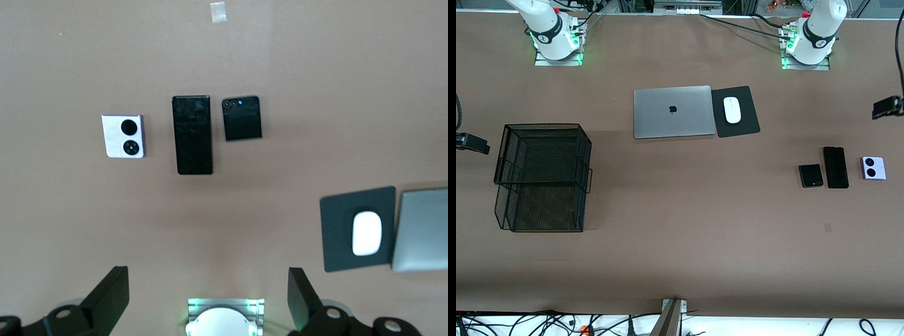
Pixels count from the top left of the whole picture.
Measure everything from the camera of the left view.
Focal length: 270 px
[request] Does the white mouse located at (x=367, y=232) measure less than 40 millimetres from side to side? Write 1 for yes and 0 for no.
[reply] 0
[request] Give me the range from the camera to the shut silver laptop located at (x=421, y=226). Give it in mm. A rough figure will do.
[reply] 599
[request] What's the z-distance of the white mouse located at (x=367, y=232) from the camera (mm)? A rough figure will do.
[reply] 595
